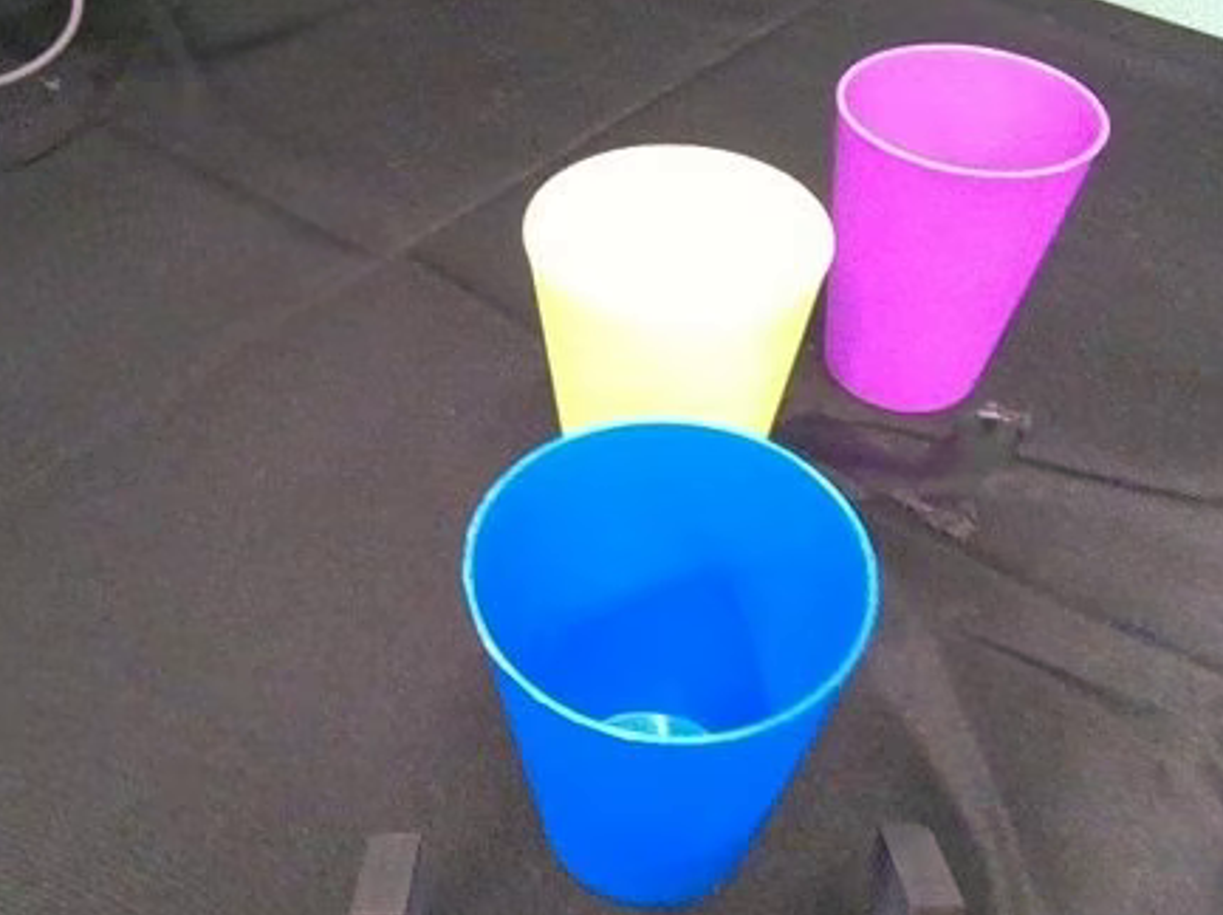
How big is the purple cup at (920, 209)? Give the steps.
Actual span ≈ 9.3 cm
Endpoints: (833, 374), (1005, 52)
Span in pixels = sqrt((1005 - 833)^2 + (374 - 52)^2) = 365 px
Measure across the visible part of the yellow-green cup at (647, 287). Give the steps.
Actual span ≈ 5.6 cm
Endpoints: (534, 286), (816, 290)
Span in pixels = sqrt((816 - 534)^2 + (290 - 286)^2) = 282 px
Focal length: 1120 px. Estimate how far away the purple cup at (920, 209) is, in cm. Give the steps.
Distance from the camera = focal length * actual span / span in pixels = 1120 * 9.3 / 365 = 28.5 cm
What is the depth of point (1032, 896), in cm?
22.1
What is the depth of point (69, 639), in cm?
26.2
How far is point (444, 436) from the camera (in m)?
0.308
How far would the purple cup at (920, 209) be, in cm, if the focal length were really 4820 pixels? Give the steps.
Distance from the camera = focal length * actual span / span in pixels = 4820 * 9.3 / 365 = 122.8 cm
